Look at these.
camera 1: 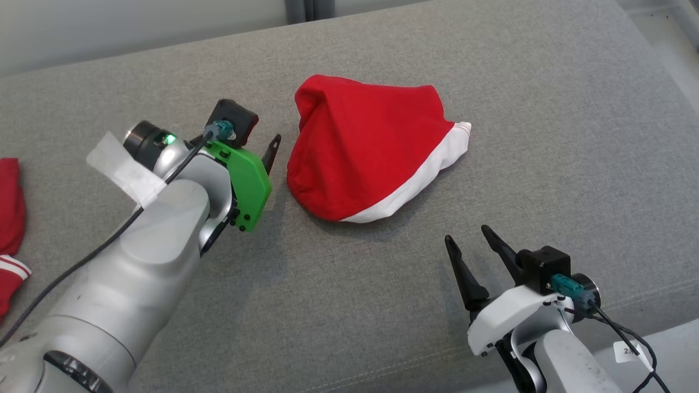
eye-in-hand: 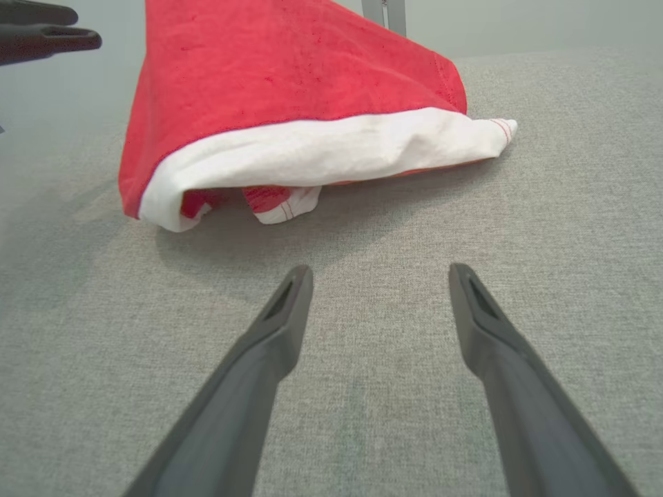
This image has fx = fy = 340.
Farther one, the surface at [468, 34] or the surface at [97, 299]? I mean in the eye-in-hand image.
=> the surface at [468, 34]
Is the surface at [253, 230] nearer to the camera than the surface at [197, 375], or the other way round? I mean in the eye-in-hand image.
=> the surface at [197, 375]
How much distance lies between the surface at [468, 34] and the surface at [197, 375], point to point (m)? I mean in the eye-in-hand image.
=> around 0.705 meters
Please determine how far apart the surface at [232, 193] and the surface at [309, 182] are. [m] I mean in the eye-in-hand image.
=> around 0.105 meters
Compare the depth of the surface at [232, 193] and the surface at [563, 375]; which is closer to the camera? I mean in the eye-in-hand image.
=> the surface at [563, 375]
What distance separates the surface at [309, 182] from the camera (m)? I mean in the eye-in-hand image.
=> around 0.167 meters
